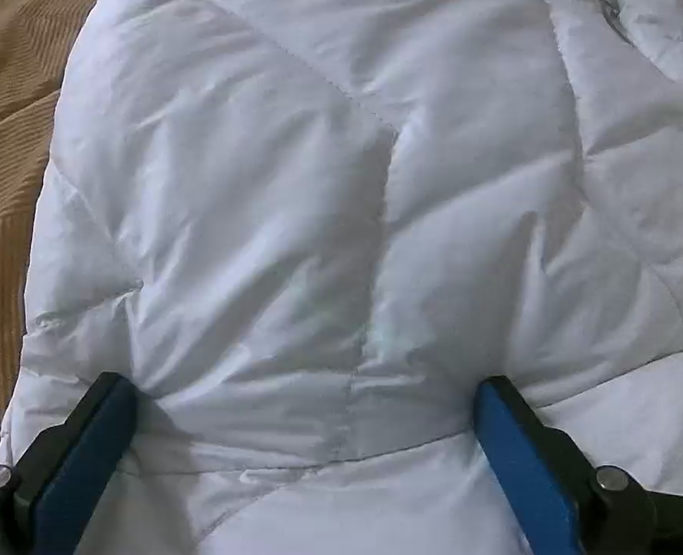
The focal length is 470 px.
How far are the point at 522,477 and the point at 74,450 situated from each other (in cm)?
8.9

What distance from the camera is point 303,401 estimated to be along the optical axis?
102 millimetres

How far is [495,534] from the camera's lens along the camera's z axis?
92 millimetres

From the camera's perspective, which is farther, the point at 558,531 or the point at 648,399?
the point at 648,399

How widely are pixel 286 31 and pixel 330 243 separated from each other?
0.072m

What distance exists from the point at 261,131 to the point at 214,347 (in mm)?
55

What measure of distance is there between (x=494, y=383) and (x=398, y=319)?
2.8cm

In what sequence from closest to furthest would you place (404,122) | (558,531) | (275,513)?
(558,531)
(275,513)
(404,122)

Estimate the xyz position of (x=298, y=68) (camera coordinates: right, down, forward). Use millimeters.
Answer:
(-12, -59, 125)

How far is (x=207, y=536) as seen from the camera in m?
0.091

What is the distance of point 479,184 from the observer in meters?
0.122

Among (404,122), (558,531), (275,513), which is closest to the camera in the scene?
(558,531)

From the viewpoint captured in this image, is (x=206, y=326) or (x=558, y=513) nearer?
(x=558, y=513)

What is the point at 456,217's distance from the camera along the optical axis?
11.7cm

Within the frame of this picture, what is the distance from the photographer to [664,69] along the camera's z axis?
0.222 m

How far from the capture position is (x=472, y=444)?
11.0 cm

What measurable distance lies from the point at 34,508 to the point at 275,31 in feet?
0.452

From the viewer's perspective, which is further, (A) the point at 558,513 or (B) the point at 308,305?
(B) the point at 308,305

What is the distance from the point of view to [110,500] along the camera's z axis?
91mm

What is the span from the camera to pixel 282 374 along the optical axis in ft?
0.334

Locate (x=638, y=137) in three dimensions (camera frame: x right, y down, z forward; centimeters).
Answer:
(11.0, -4.9, 14.4)

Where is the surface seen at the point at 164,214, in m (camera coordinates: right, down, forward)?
(-0.042, -0.015, 0.107)

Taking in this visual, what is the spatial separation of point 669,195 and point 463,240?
9.0 centimetres
